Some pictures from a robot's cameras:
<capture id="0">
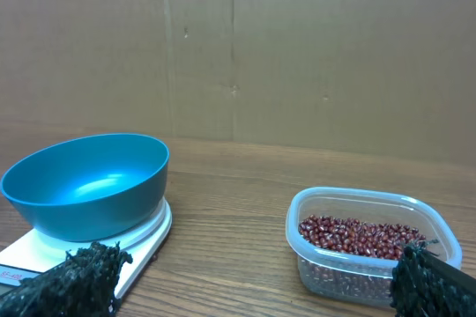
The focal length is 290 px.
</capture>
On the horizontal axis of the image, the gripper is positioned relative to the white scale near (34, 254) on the right.
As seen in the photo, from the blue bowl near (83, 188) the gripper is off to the right.
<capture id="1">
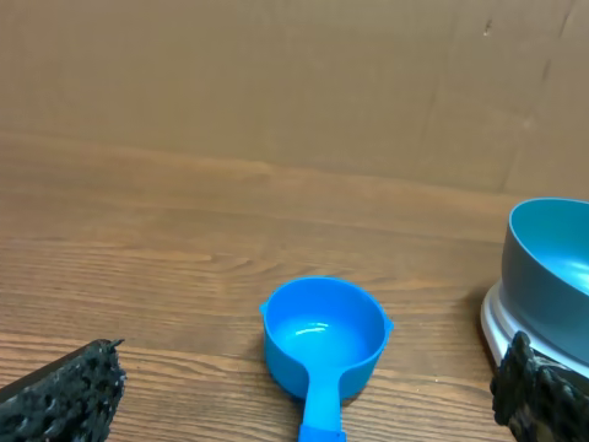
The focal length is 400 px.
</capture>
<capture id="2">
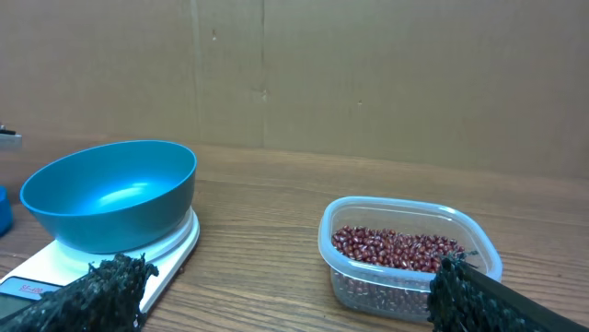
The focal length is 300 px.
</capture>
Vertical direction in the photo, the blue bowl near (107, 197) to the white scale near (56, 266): down.
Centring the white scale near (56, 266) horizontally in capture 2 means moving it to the right.
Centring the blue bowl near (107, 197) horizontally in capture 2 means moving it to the right.
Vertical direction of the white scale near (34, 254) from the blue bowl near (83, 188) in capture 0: down
